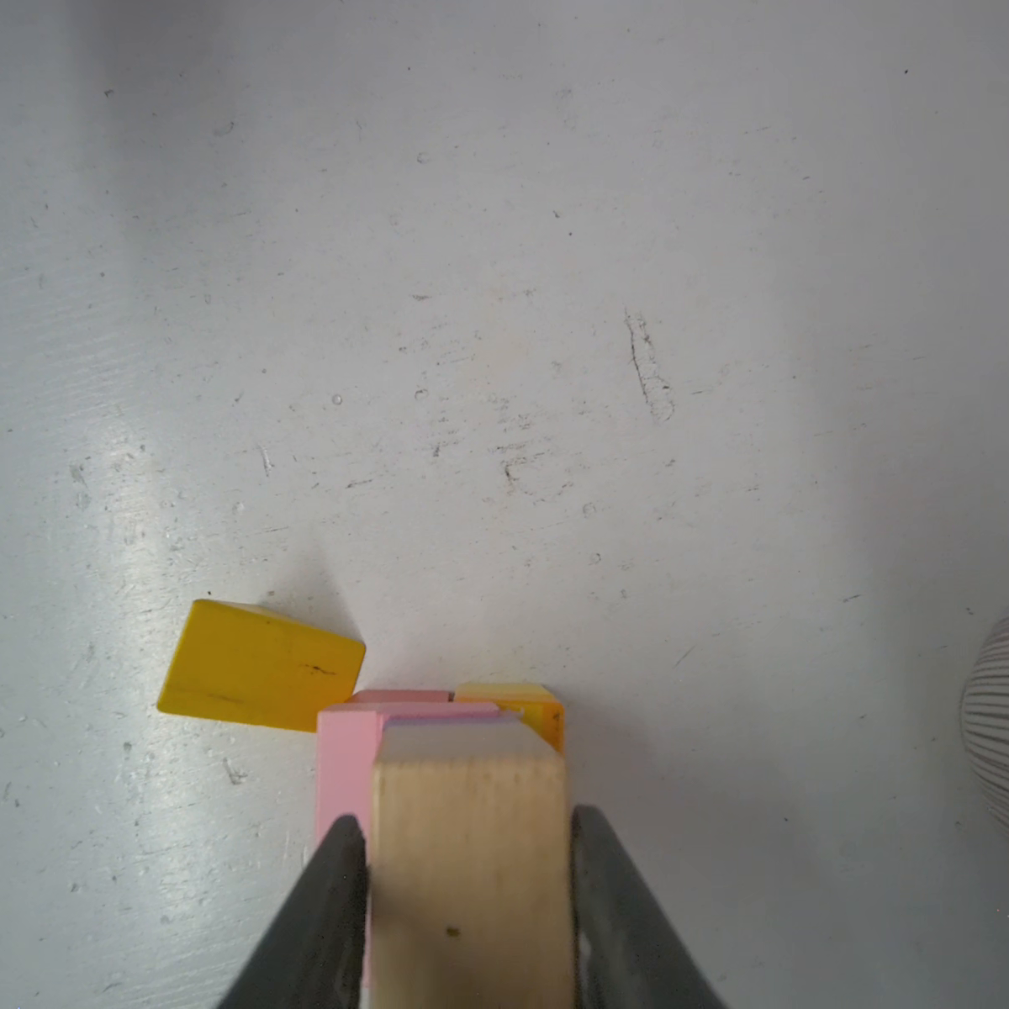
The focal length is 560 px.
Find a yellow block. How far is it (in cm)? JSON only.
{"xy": [256, 667], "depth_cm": 16.3}
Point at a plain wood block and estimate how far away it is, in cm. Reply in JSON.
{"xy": [469, 783], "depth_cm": 8.5}
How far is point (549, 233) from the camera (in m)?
0.21
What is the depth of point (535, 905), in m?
0.08
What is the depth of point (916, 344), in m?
0.20
